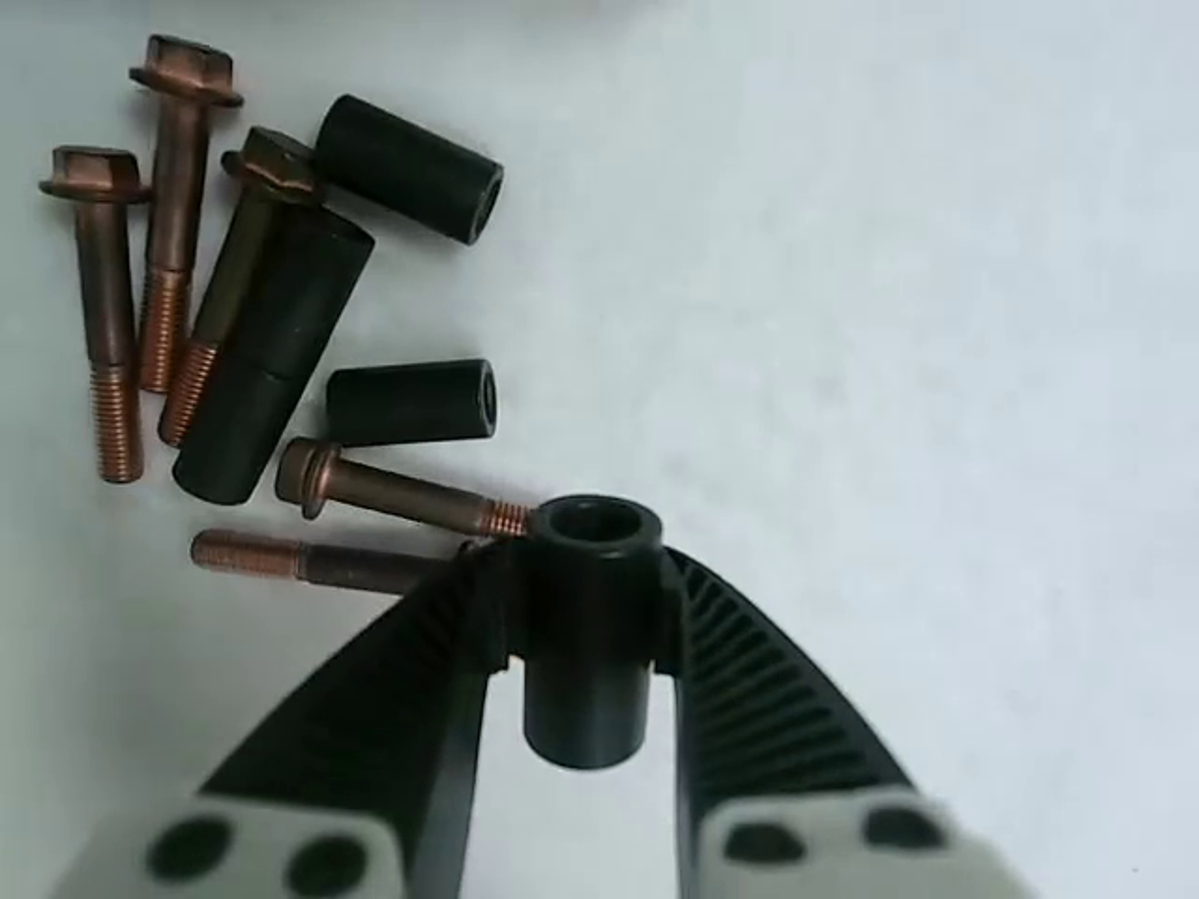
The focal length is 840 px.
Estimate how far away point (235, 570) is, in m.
0.20
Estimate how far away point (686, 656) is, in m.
0.11
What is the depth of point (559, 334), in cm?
18.8
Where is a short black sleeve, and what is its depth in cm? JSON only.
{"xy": [587, 658], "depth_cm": 12.2}
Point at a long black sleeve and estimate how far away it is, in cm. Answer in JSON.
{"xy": [272, 354], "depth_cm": 17.5}
